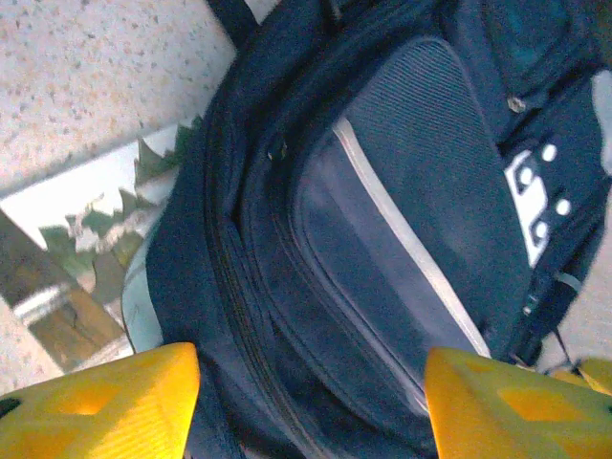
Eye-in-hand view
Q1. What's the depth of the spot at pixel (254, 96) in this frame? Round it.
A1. I'd estimate 7 in.

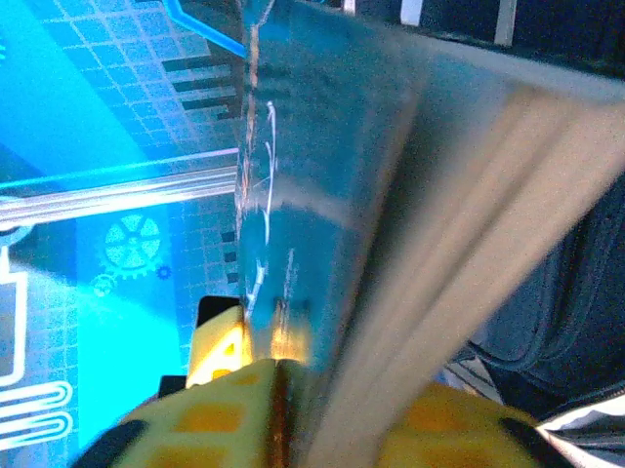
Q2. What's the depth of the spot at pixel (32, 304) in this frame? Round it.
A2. I'd estimate 29 in.

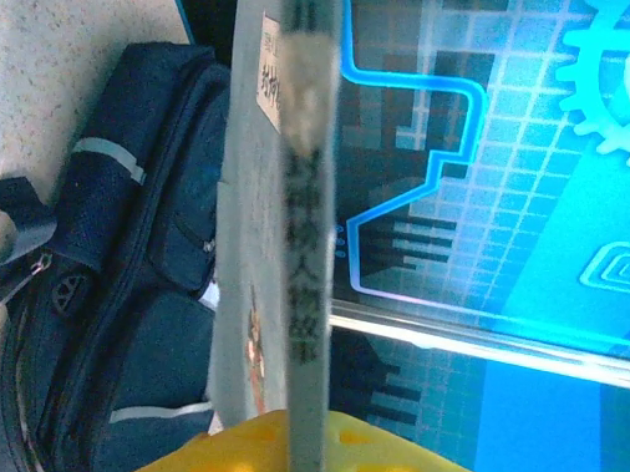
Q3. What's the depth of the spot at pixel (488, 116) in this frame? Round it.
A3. I'd estimate 20 in.

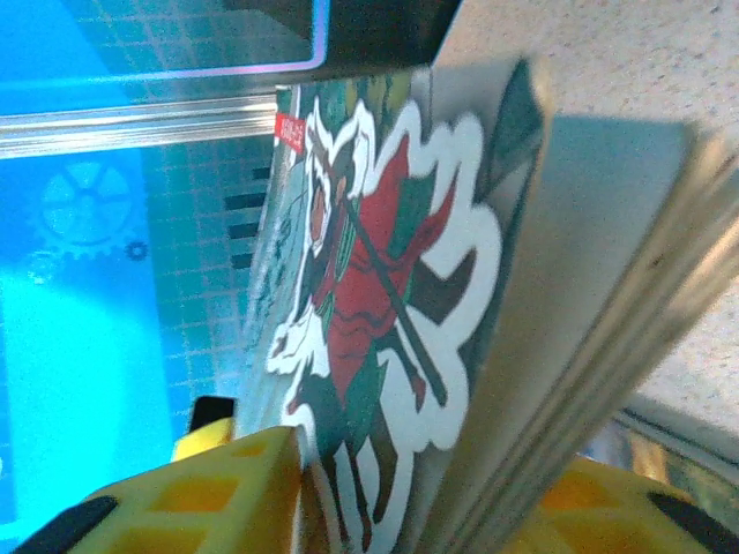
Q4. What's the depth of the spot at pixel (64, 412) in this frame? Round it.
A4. I'd estimate 23 in.

